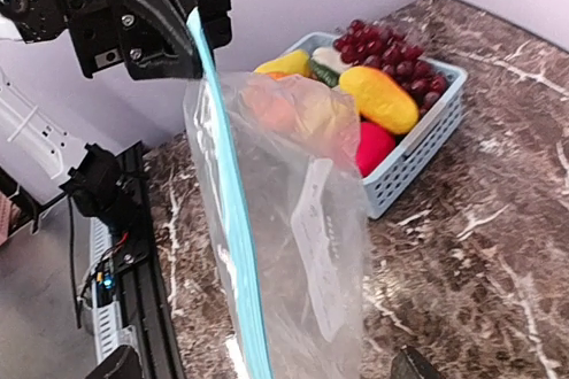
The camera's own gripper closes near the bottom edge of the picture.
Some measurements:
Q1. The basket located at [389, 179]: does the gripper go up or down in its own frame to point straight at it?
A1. Down.

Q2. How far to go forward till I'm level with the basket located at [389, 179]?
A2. 0.311 meters.

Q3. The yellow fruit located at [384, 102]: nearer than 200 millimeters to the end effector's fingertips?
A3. No.

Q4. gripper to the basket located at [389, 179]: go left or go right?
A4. Right.

